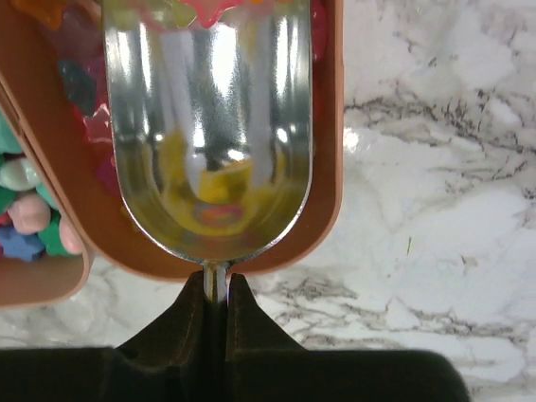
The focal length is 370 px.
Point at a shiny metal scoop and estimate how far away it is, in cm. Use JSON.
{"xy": [210, 104], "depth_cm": 11.1}
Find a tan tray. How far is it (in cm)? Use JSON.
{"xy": [10, 51], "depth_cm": 11.1}
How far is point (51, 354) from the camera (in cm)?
3.4
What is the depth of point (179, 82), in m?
0.109
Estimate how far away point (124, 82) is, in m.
0.106
